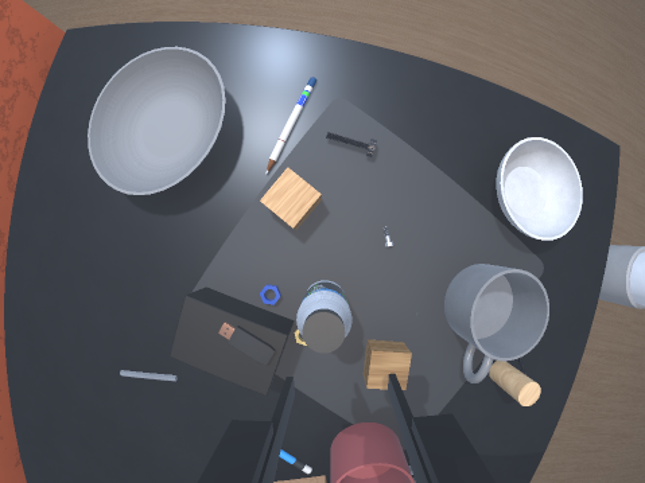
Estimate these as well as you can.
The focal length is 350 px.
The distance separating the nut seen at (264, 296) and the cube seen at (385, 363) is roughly 142 millimeters.
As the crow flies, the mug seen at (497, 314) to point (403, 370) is 134 millimeters.
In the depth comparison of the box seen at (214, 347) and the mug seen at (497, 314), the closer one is the box.
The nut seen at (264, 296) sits 363 millimeters from the camera.
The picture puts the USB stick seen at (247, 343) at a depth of 303 millimeters.
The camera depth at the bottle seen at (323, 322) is 240 millimeters.
